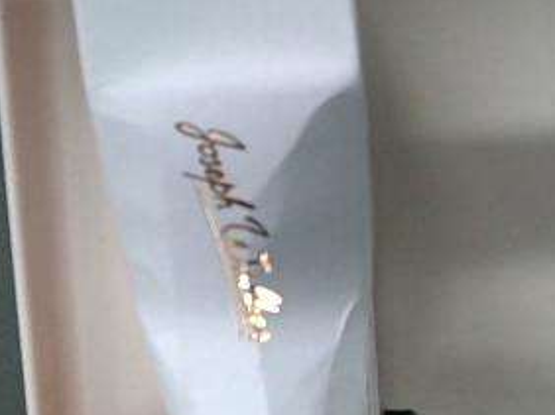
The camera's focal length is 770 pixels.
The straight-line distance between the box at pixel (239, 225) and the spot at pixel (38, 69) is 110 mm.
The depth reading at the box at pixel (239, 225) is 97 mm.
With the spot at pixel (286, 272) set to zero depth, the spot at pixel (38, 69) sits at 89 mm.
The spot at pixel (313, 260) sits 100 mm from the camera.
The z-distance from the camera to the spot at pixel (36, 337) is 191 mm.
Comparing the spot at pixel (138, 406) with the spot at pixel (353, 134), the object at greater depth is the spot at pixel (138, 406).
